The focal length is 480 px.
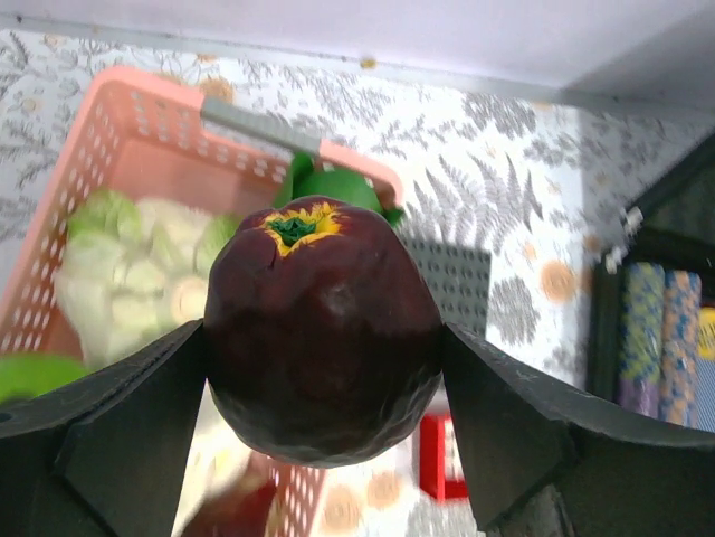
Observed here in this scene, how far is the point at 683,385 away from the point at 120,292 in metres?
0.467

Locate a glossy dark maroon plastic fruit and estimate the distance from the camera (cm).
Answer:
[317, 281], 11.6 cm

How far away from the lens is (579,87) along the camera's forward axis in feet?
1.683

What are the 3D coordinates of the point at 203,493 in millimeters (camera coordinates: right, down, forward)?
(-95, 139, 288)

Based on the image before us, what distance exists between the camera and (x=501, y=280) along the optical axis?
1.467ft

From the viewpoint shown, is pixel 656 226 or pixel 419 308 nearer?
pixel 419 308

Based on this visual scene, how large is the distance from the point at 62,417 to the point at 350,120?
15.09 inches

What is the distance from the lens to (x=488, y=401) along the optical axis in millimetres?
106

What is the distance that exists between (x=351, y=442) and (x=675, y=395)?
425 millimetres

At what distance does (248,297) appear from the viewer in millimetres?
119

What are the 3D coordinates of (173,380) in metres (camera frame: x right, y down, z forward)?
(-0.044, 0.027, 0.113)

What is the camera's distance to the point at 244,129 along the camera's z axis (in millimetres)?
306

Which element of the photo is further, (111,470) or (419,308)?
(419,308)

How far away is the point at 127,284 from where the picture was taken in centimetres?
26.8

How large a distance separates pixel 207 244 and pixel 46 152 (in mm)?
158

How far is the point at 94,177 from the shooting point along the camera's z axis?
31.6 centimetres

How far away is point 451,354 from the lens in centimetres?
13.7

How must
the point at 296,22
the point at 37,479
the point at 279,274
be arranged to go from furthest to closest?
the point at 296,22 → the point at 279,274 → the point at 37,479

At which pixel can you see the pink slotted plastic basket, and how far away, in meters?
[95,147], 0.301 meters
